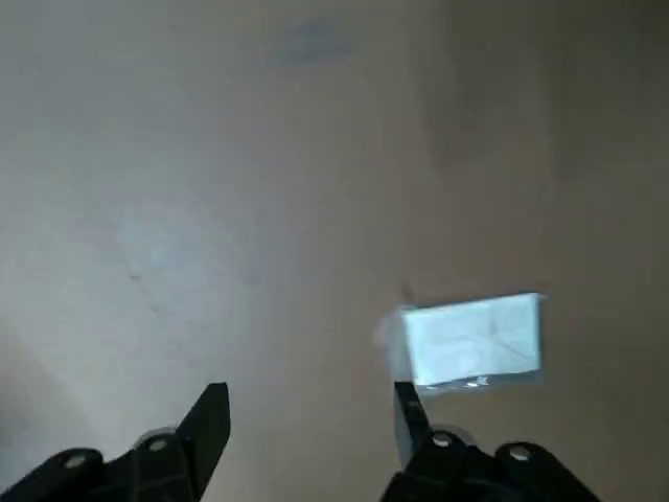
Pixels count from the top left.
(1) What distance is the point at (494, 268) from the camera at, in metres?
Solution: Around 0.267 m.
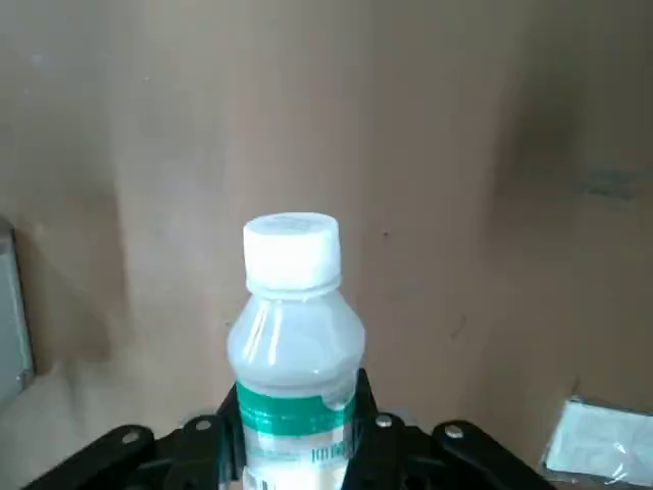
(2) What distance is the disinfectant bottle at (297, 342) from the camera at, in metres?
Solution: Around 0.110 m.
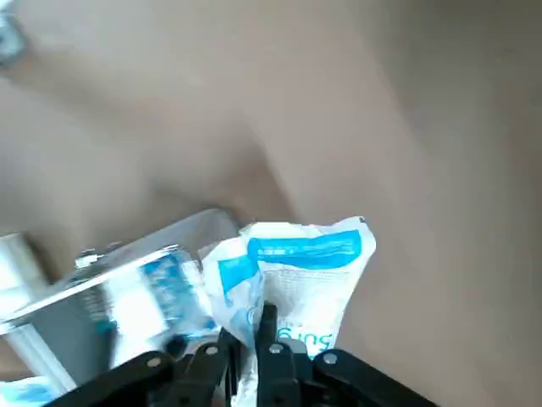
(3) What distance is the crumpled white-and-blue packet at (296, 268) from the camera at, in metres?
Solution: Around 0.151 m.
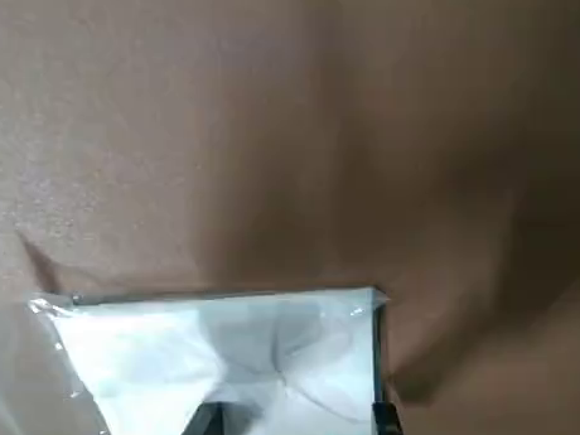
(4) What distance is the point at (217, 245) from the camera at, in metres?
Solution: Around 0.131 m.
